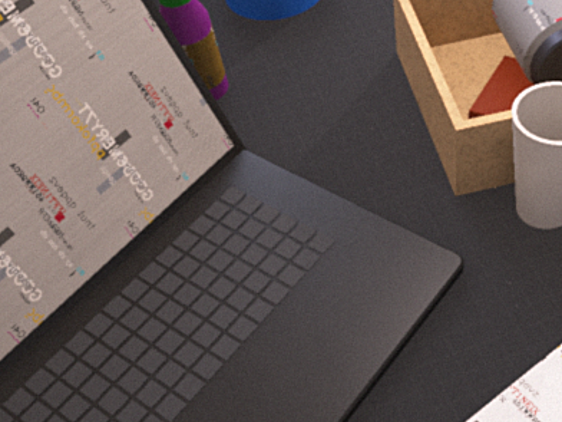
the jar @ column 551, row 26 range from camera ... 61.9 cm
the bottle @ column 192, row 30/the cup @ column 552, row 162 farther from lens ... the bottle
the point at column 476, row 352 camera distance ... 54.7 cm
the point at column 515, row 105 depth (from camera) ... 55.7 cm
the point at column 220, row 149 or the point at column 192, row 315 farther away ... the point at column 220, row 149
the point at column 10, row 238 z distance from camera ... 58.9 cm
